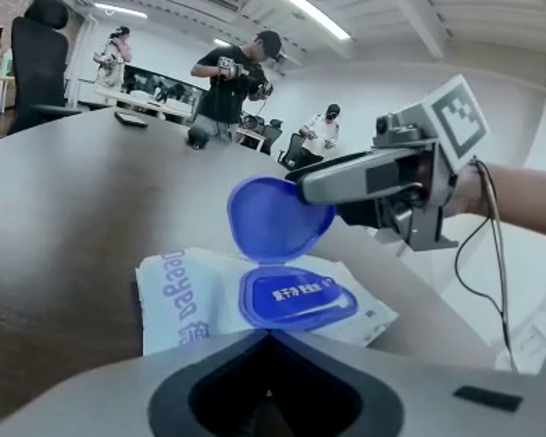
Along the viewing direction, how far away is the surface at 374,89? Looks like 2669 mm.
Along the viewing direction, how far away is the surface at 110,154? Looks like 288 mm.
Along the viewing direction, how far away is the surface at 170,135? Looks like 600 mm.
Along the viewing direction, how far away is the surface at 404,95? Looks like 2277 mm.
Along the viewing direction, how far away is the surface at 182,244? Looks like 188 mm.
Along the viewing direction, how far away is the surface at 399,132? Looks like 171 mm.
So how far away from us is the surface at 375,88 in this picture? 2644 mm, roughly.
